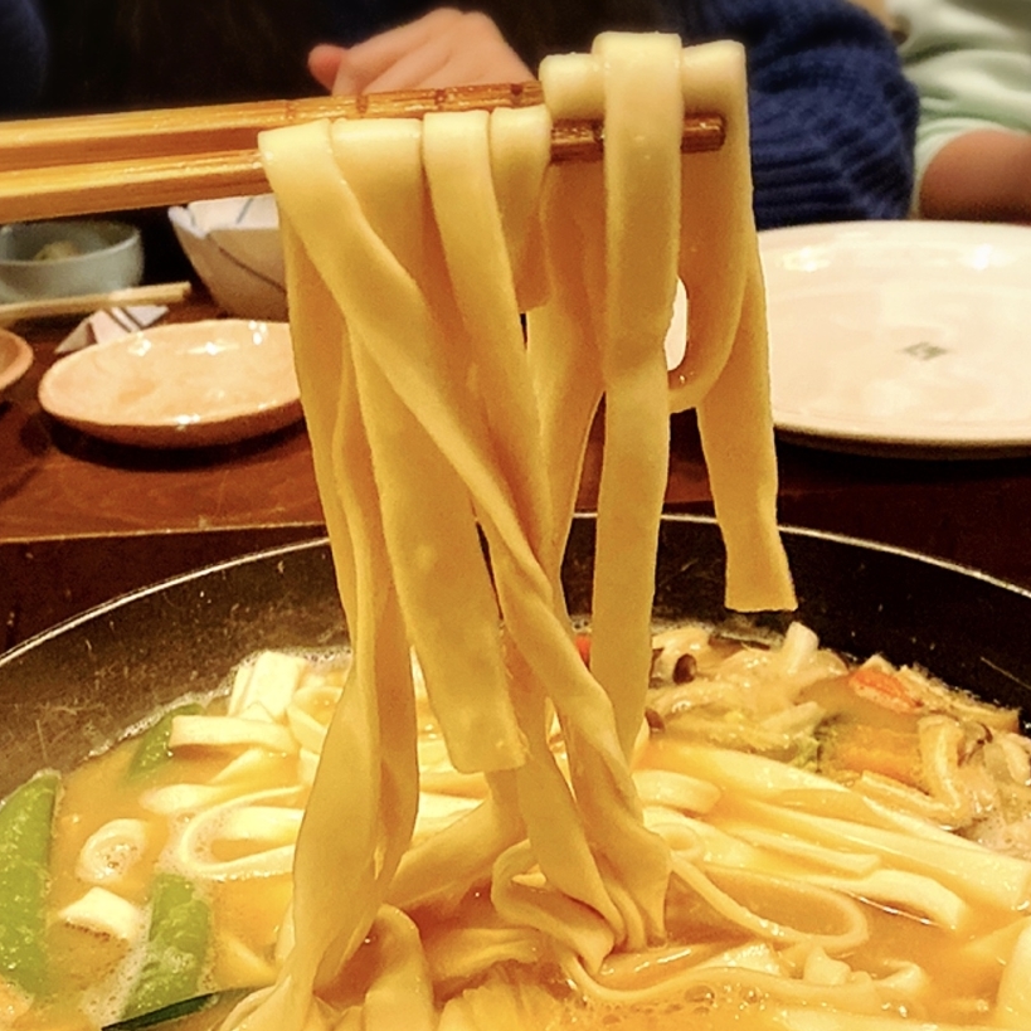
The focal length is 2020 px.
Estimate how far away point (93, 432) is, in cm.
69.7
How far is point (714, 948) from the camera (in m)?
0.539
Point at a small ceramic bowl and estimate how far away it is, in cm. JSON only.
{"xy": [56, 259], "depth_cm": 86.6}
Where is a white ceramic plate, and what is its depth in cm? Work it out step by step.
Pixel: (180, 384)
Edge pixels: (38, 395), (292, 375)
Apparent span = √((292 - 38)² + (395 - 375)²) = 255 px
Physical span ≈ 9.2 cm
Distance = focal length · physical span / apparent span = 2020 · 9.2 / 255 = 72.9 cm
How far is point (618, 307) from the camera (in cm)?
44.7
